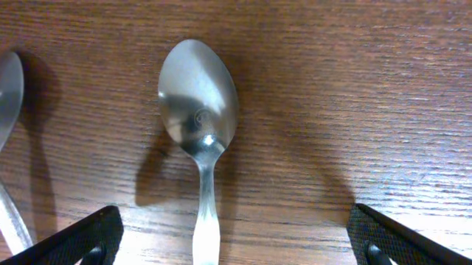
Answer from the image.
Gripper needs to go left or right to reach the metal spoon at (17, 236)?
left

